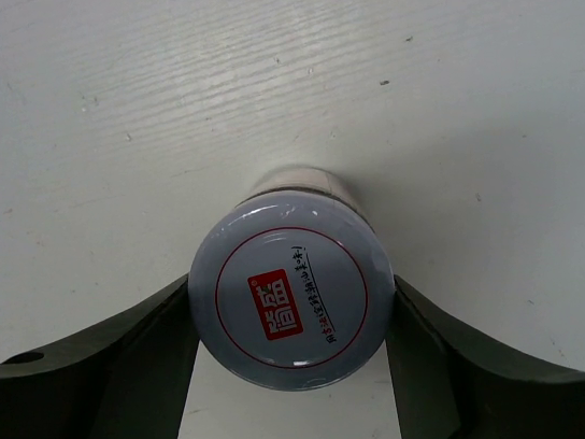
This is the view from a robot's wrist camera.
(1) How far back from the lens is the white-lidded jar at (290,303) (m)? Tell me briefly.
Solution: Estimated at 0.118 m.
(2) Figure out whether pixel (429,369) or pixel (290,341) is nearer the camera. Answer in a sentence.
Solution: Pixel (429,369) sits closer.
